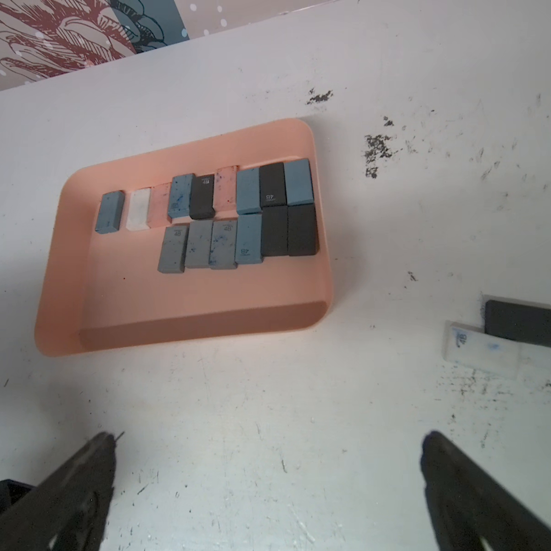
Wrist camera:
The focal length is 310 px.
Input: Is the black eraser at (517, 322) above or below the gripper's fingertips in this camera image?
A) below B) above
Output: B
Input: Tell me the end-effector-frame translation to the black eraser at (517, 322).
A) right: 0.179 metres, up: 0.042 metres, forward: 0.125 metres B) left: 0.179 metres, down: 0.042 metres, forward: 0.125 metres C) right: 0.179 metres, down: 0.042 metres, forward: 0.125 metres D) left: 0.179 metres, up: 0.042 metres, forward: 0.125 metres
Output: C
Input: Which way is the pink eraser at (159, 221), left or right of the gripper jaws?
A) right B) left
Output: B
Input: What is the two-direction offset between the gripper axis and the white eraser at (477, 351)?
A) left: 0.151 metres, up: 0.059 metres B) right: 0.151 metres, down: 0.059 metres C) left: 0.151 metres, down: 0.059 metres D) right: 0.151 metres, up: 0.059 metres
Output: B
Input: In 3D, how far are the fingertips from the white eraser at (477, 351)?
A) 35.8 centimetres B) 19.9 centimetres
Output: B
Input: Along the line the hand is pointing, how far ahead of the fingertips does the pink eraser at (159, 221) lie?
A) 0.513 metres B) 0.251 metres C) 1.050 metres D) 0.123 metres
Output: B
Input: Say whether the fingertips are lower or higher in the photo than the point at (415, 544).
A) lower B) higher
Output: B
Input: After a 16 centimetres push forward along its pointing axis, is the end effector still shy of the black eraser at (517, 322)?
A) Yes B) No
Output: B
